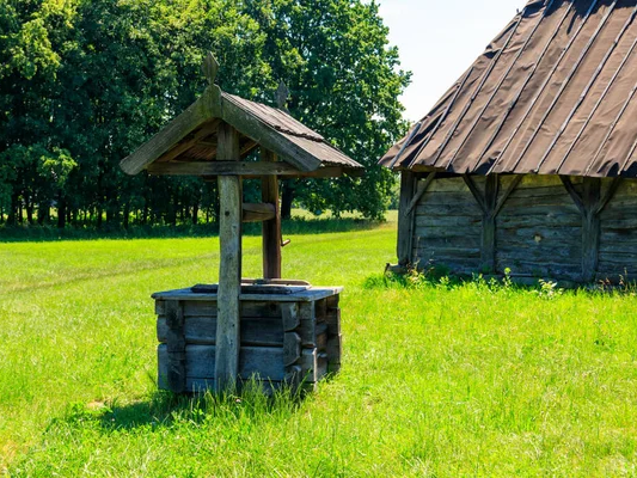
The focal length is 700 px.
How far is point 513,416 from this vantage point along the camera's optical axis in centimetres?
586

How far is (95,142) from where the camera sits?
35.6 meters

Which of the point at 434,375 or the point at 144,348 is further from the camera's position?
the point at 144,348

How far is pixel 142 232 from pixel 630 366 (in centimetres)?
3182

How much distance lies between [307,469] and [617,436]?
2.44 meters

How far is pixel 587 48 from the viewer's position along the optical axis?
14.6m

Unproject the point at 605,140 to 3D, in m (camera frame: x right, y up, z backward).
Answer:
(5.09, 1.75, -12.50)

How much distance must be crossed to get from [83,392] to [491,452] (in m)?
4.31

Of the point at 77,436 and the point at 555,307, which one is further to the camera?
the point at 555,307

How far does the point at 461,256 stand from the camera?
14726mm

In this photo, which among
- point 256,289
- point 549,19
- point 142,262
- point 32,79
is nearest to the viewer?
point 256,289

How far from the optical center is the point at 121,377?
306 inches

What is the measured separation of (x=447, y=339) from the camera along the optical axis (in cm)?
893

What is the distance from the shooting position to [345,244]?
29316mm

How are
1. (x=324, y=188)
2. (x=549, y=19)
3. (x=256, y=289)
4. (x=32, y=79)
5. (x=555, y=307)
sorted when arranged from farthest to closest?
(x=324, y=188)
(x=32, y=79)
(x=549, y=19)
(x=555, y=307)
(x=256, y=289)

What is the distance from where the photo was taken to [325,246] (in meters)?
27.9

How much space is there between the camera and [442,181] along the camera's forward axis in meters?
14.9

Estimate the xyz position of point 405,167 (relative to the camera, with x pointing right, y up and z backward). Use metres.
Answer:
(1.79, 1.46, -14.42)

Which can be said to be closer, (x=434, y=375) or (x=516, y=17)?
(x=434, y=375)

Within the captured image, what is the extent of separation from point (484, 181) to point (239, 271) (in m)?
8.82

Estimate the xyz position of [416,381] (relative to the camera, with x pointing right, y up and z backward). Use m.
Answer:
(0.99, -1.44, -7.10)

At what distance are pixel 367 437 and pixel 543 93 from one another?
422 inches

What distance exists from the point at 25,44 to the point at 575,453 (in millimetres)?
33750
